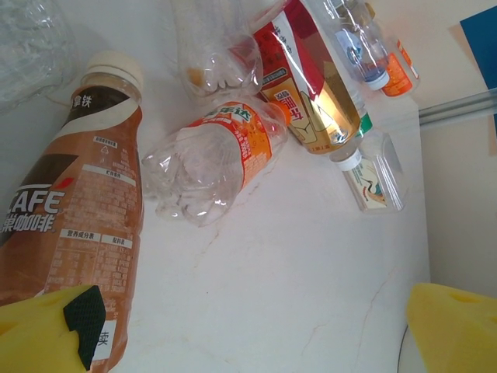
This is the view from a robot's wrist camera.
end effector aim correction toward the white cap seen at (x=112, y=62): 7.8 cm left / 6.1 cm up
TCP to the white cap seen at (x=112, y=62) along tool axis: 11.1 cm
